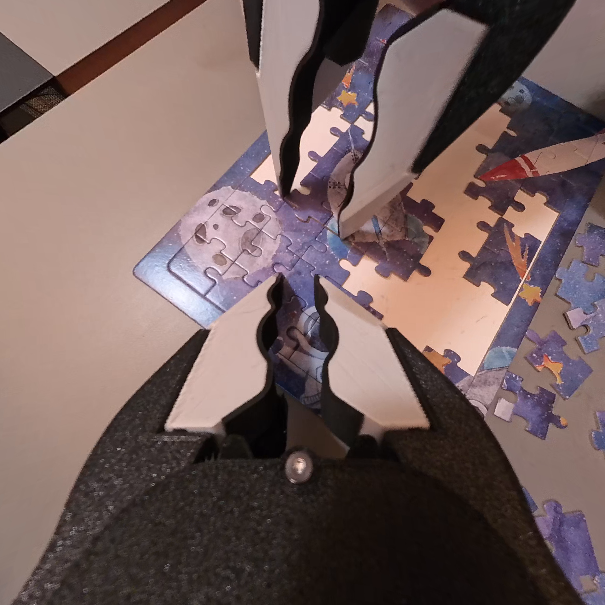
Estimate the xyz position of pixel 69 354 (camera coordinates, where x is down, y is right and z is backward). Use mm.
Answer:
(29, -129, -140)

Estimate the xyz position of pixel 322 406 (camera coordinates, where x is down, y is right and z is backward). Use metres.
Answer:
(0.033, 0.006, -0.081)

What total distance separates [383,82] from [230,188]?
0.371 ft

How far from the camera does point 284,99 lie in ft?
0.363

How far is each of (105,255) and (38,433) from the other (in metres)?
0.100

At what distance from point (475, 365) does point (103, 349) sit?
8.45 inches

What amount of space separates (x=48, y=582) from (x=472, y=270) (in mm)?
205

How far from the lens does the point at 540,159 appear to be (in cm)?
18.6

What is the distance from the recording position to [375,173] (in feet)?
0.353

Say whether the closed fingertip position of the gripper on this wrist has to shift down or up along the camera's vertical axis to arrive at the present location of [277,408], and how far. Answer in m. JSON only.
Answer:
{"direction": "down", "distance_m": 0.072}

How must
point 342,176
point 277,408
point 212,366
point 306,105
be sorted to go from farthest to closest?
point 342,176, point 277,408, point 306,105, point 212,366

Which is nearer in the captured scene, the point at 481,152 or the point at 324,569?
the point at 324,569

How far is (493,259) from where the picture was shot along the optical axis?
16.6cm

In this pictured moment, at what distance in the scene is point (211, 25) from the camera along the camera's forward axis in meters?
0.201

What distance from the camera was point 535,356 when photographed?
15.3cm

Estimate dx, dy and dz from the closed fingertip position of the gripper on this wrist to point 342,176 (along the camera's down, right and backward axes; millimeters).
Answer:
(-72, 27, -22)

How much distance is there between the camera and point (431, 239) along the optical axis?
0.167 m

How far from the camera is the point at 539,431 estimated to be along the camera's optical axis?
0.142 meters

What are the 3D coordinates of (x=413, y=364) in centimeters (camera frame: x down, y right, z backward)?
(1.9, 3.5, -8.0)

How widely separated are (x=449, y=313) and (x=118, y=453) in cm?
16.8

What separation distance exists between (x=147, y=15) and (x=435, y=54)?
0.842 ft

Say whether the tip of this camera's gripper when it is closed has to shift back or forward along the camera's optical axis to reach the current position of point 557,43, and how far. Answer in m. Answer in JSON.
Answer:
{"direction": "forward", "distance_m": 0.062}

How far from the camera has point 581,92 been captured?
8.00 inches

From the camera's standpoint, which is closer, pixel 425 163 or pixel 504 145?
pixel 425 163

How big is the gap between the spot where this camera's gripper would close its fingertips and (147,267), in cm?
9.4

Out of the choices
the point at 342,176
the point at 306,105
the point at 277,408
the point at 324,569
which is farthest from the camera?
the point at 342,176

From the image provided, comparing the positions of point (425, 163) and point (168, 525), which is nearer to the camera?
point (168, 525)
